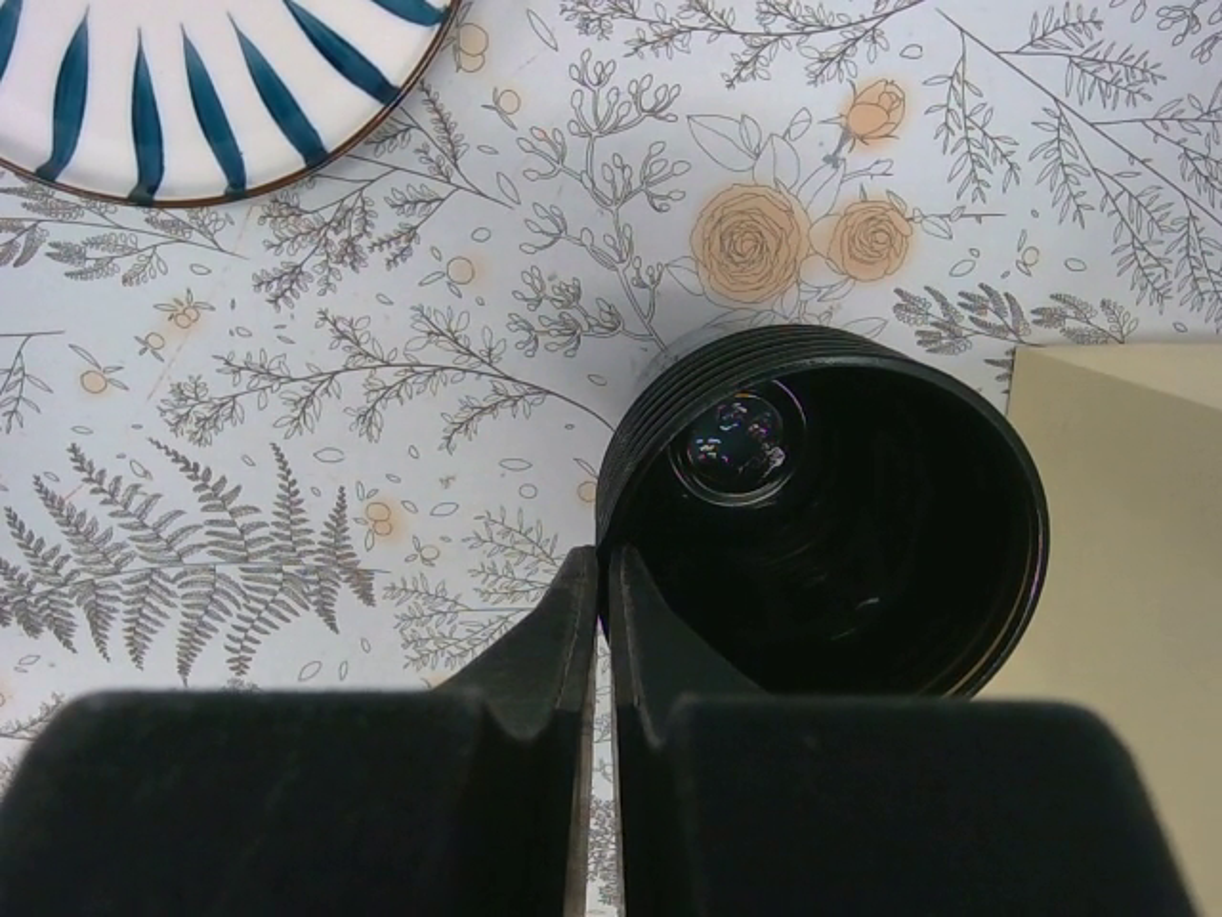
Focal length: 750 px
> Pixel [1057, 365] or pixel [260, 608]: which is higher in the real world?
pixel [1057, 365]
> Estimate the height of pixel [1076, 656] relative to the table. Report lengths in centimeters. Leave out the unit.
5.8
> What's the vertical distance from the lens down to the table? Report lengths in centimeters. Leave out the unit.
26.0
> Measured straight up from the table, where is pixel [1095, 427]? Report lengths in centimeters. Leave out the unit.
5.0
